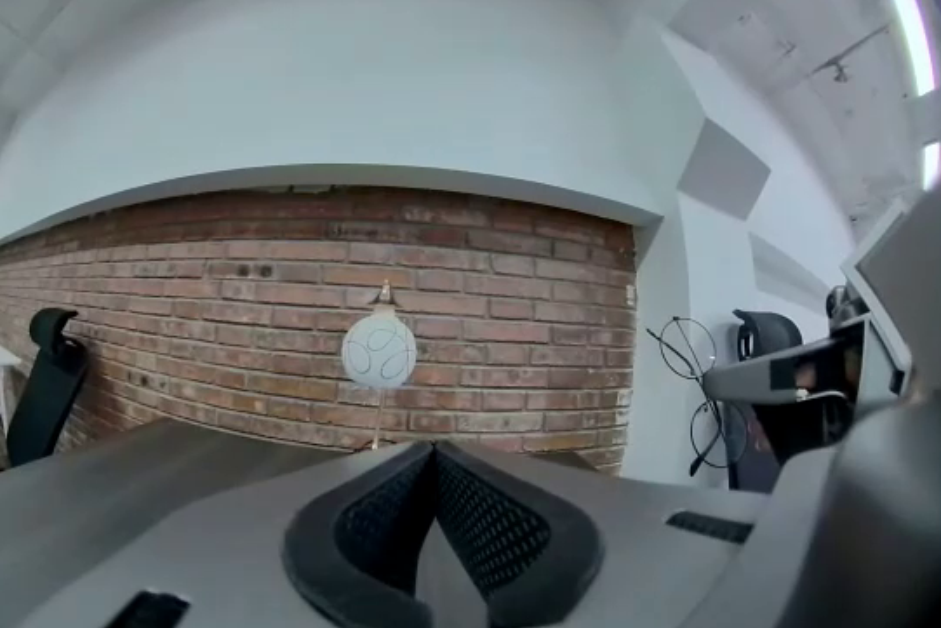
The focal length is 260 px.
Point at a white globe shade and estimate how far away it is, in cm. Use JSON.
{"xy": [378, 348], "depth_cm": 40.8}
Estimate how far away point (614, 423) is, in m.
0.670
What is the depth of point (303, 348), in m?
0.621
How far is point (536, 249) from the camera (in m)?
0.673
